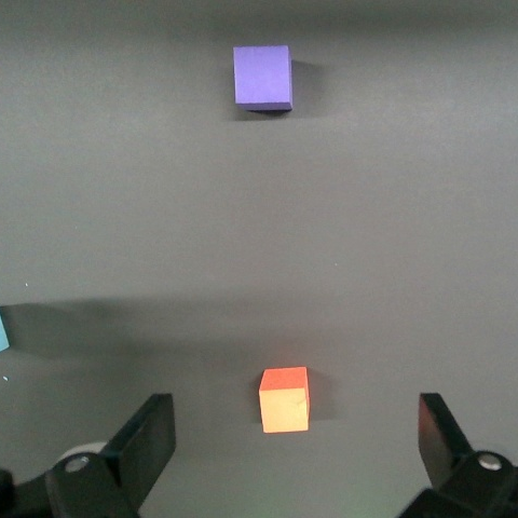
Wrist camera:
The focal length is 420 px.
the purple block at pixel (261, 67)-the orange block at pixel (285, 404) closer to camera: the purple block
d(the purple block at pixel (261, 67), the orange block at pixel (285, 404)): 16 in
